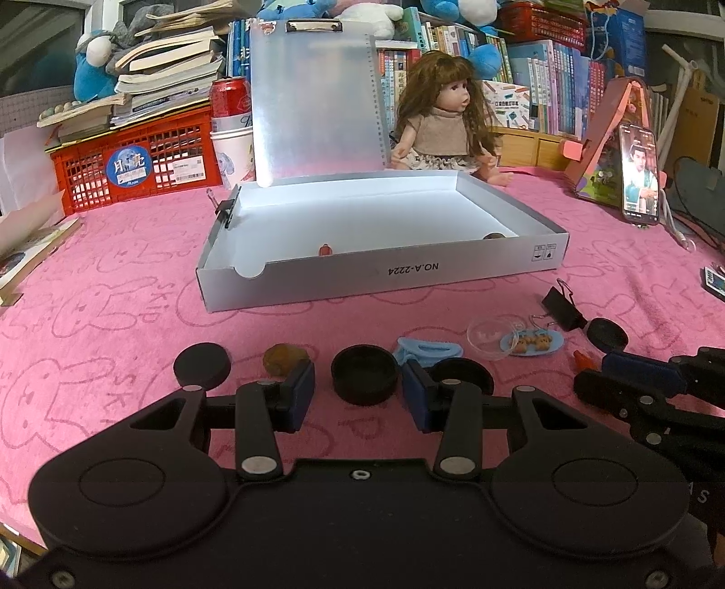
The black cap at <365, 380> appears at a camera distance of 17 cm.
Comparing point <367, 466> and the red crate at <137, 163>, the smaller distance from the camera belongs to point <367, 466>.
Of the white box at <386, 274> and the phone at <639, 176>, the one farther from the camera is the phone.
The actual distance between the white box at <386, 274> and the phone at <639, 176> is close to 49 cm.
